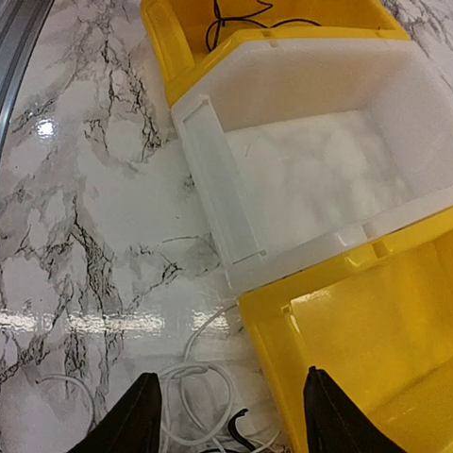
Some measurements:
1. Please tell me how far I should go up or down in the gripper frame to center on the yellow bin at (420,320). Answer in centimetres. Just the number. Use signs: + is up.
-6.6
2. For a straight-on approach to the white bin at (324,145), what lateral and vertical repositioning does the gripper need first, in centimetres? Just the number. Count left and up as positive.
[-7.1, 3.8]
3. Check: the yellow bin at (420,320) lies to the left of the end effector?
No.
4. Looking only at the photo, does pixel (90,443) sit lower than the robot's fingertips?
Yes.
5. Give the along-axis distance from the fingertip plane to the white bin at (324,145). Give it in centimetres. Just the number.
17.6
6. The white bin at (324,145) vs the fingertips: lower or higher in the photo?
Higher.
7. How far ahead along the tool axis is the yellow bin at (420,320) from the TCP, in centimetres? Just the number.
9.1
